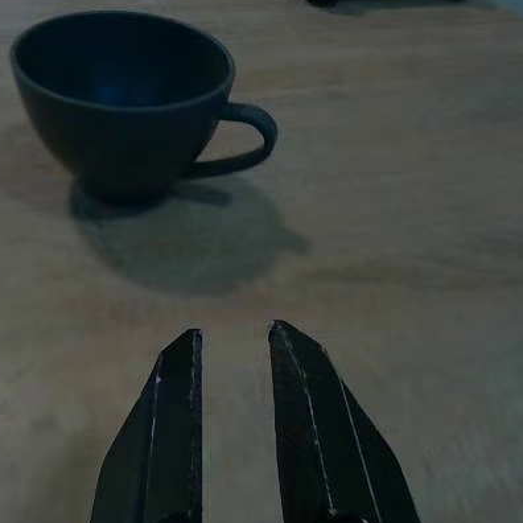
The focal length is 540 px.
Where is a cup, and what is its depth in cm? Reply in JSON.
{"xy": [124, 91], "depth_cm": 27.9}
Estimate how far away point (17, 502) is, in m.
0.16
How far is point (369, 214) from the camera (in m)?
0.28
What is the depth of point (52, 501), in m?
0.16
